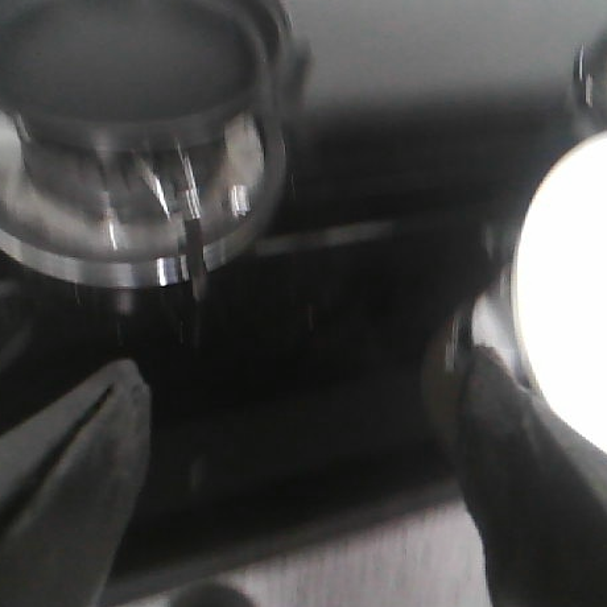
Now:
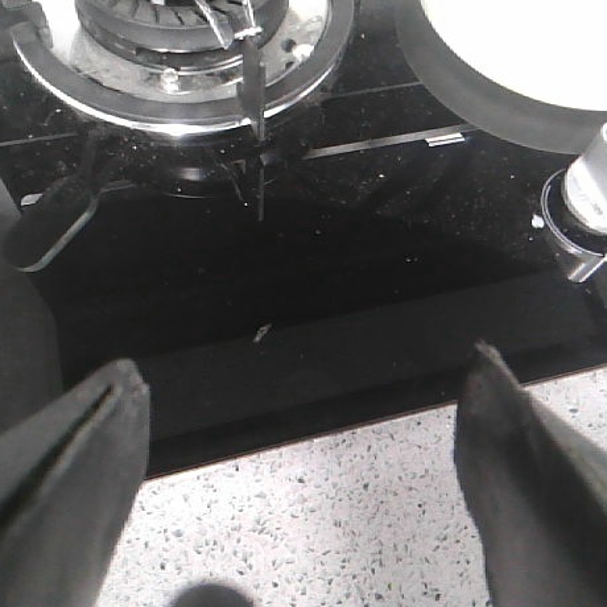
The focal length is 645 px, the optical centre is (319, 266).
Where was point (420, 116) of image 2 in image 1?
[344, 257]
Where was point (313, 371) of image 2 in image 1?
[245, 512]
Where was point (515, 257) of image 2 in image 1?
[430, 392]
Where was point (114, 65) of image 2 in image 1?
[59, 211]
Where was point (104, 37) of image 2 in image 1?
[51, 185]
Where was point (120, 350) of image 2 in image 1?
hidden
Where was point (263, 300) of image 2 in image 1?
[198, 441]
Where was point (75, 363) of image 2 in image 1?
hidden
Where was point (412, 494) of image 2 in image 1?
out of view
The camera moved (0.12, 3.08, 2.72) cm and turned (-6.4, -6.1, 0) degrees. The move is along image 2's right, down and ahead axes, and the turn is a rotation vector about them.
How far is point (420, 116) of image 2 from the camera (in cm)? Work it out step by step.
Match in image 1: (344, 257)
Lens distortion: small
Without the rotation = (344, 257) rotated by (6.4, 6.1, 0) degrees = (414, 184)
Shift in y = 184 - 116 = 68 px
Pixels from centre = 184 - 266 = -82 px
Depth = (focal length * move down - pixels from centre * move ahead) / shift = (645 * 3.08 - (-82) * 2.72) / 68 = (1986.6 - (-223.04)) / 68 = 2209.64 / 68 = 32.5 cm
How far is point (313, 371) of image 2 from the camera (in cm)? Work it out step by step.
Match in image 1: (245, 512)
Lens distortion: small
Without the rotation = (245, 512) rotated by (6.4, 6.1, 0) degrees = (315, 431)
Shift in y = 431 - 371 = 60 px
Pixels from centre = 431 - 266 = 165 px
Depth = (focal length * move down - pixels from centre * move ahead) / shift = (645 * 3.08 - 165 * 2.72) / 60 = (1986.6 - 448.8) / 60 = 1537.8 / 60 = 25.6 cm
